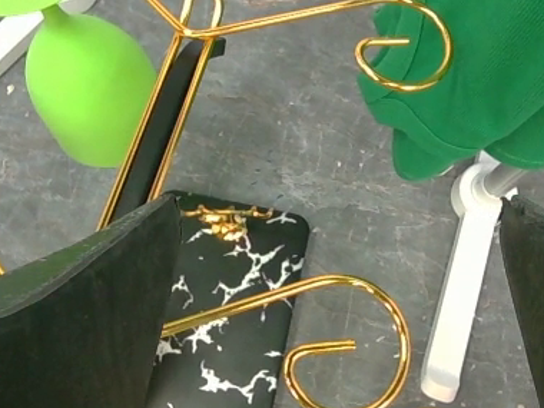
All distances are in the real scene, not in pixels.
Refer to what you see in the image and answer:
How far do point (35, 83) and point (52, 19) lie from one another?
0.047 meters

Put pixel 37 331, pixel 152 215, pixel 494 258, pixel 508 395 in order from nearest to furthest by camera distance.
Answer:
1. pixel 37 331
2. pixel 152 215
3. pixel 508 395
4. pixel 494 258

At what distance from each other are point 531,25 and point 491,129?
7.8 centimetres

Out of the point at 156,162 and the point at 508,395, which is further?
the point at 508,395

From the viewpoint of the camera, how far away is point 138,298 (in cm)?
12.6

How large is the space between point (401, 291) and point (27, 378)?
44.8 cm

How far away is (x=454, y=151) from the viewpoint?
325 mm

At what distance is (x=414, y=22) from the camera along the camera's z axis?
0.975 ft

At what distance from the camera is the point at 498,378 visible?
1.570ft

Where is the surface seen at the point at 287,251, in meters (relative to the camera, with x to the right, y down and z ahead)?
(0.014, 0.041, 0.500)

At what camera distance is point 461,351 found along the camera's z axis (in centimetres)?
46.7

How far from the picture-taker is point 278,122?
21.88 inches

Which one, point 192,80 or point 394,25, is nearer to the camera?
point 192,80

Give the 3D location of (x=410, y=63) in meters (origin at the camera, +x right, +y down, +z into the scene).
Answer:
(0.081, -0.082, 0.314)

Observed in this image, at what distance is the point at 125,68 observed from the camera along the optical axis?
355 mm

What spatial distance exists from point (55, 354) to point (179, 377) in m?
0.401

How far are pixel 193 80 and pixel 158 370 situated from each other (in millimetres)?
288

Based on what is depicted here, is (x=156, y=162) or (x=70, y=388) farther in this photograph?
(x=156, y=162)

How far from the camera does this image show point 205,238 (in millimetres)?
506

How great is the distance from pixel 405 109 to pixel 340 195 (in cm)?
19.9

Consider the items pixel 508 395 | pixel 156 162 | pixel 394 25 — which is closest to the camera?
pixel 156 162

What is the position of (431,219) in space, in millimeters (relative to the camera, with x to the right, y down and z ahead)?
(152, 15, 521)

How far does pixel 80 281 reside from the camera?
3.93 inches
